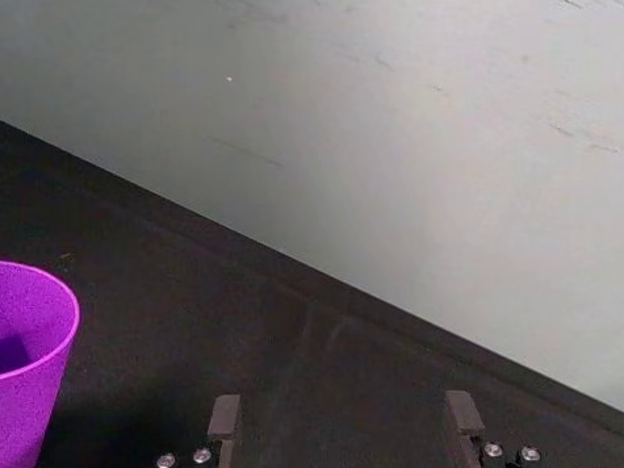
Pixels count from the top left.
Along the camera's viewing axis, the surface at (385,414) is 325 mm out.
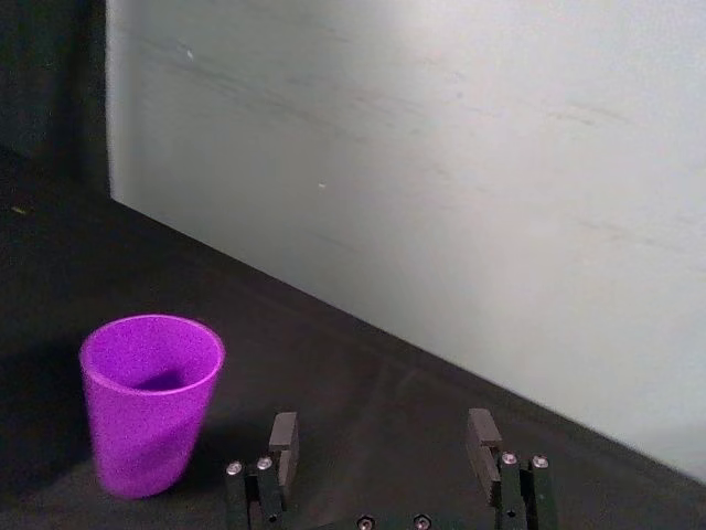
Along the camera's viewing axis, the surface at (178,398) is 203 mm out.
